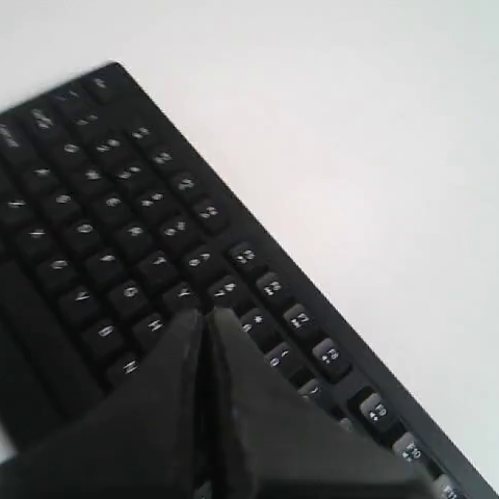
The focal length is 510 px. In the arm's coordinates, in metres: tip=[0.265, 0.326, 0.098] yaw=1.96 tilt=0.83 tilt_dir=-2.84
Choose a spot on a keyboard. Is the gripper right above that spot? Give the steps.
Keyboard: pixel (67, 222)
Where the gripper would land: (168, 426)
Gap right in the picture: about -0.052 m
Gap up in the picture: about 0.086 m
Picture right, in the arm's axes = (cos(yaw), sin(yaw)) = (cos(1.96), sin(1.96)) = (-0.379, 0.925)
Picture up, in the arm's axes = (-sin(yaw), cos(yaw)) = (-0.925, -0.379)
Move = gap right * picture right + gap up * picture up = -0.052 * (-0.379, 0.925) + 0.086 * (-0.925, -0.379) = (-0.060, -0.081) m
Target = tip + move = (0.265, 0.326) + (-0.060, -0.081) = (0.205, 0.245) m
Distance to move = sqrt((-0.060)^2 + (-0.081)^2) = 0.101 m
Lined up (within 0.02 m)? 0.101 >= 0.02, so no
